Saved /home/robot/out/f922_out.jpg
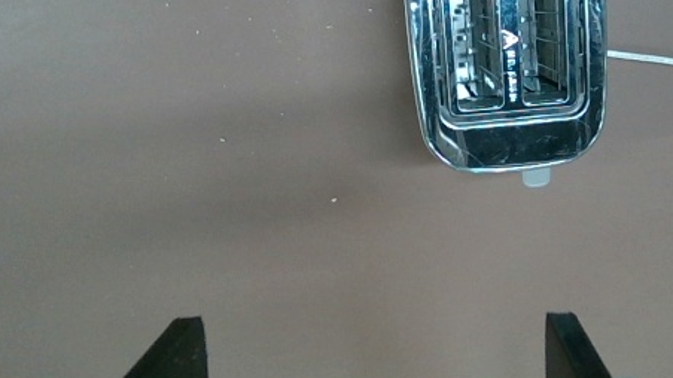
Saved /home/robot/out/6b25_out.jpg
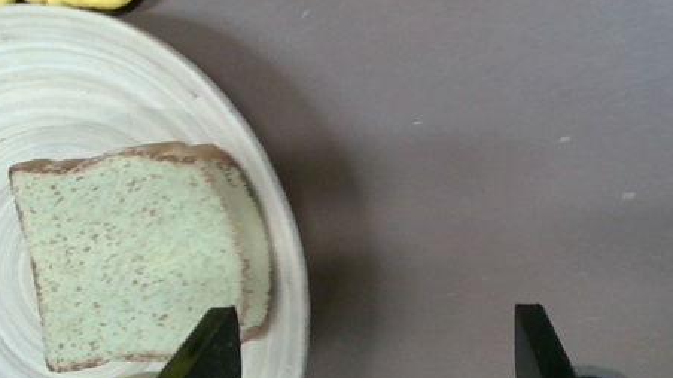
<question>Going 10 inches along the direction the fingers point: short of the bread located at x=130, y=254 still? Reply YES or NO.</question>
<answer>NO.</answer>
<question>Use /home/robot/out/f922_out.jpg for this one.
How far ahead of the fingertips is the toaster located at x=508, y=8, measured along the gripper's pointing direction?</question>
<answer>11.7 inches.</answer>
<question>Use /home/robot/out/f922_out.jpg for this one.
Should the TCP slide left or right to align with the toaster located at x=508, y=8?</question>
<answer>Right.</answer>
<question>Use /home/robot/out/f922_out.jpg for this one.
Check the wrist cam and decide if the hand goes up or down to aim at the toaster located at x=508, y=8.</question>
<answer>Up.</answer>
